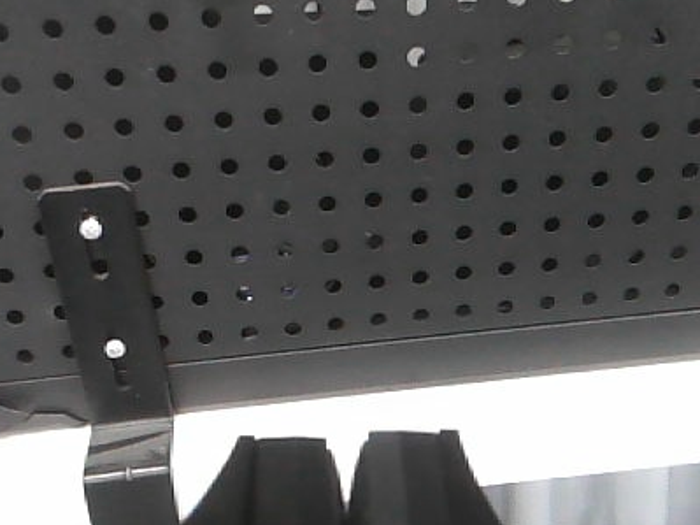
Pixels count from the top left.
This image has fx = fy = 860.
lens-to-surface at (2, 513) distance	30.9 centimetres
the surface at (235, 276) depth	30.7 centimetres
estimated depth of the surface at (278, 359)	32.4 centimetres
